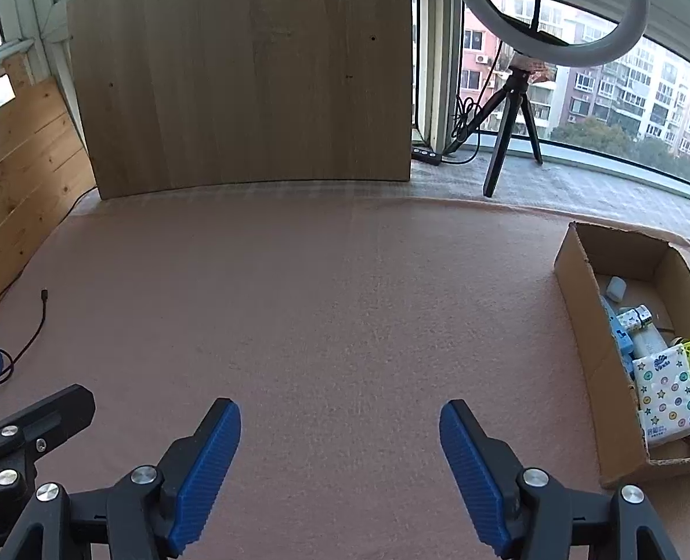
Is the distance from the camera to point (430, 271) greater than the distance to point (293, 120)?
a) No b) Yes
a
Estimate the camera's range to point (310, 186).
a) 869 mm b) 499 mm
b
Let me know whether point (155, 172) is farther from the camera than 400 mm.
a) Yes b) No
a
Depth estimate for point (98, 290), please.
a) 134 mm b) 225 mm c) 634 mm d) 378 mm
d
